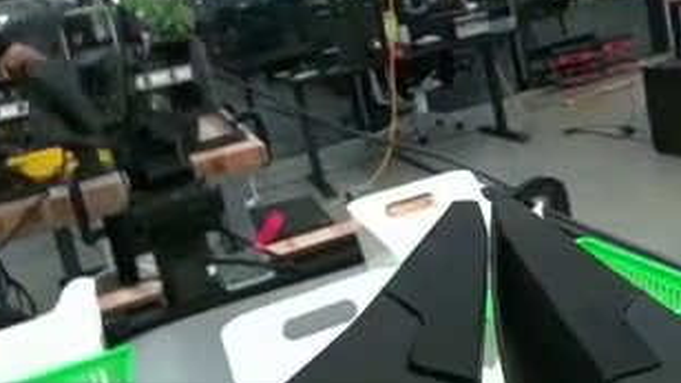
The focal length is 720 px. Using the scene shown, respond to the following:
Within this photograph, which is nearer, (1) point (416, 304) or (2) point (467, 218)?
(1) point (416, 304)

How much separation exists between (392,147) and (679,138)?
1.822 metres

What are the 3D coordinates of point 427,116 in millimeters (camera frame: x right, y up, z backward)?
(582, 497, -4699)

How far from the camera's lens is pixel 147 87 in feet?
1.888

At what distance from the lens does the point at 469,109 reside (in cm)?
481.6

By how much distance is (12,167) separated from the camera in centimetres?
184.1

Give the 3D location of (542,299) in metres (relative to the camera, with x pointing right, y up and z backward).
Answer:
(0.021, -0.011, -0.073)

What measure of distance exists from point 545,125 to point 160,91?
14.563 ft

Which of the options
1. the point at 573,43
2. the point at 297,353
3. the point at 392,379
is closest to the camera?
the point at 392,379

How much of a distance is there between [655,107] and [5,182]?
9.809 ft

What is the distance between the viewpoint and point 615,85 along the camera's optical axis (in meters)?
5.014

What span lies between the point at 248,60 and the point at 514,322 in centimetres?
444.1

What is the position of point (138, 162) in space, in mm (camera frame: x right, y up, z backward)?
(-187, 29, -706)

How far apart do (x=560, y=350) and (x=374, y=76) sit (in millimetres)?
4308

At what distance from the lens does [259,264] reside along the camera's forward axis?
2.626 ft

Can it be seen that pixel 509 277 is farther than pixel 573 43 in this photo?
No

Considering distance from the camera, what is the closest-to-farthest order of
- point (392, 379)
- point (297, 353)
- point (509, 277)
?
point (392, 379), point (509, 277), point (297, 353)

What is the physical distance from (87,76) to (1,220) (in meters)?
1.227

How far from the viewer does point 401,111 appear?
466.1cm

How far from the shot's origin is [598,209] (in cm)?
308.4

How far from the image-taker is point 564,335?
0.066 meters

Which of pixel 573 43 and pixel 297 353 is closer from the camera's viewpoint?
pixel 297 353

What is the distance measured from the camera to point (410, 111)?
468.0 cm
